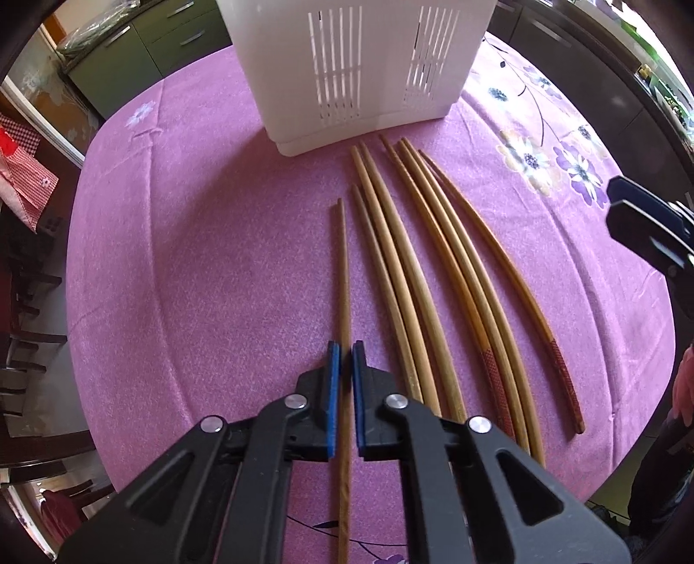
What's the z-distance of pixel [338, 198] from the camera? approx. 6 inches
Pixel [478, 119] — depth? approx. 6 inches
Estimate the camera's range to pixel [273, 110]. approx. 4 inches
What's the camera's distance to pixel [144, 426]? approx. 5 inches
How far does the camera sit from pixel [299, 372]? approx. 5 inches
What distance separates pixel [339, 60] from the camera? approx. 4 inches
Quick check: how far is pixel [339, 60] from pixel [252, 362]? approx. 6 inches
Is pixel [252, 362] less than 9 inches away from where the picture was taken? yes
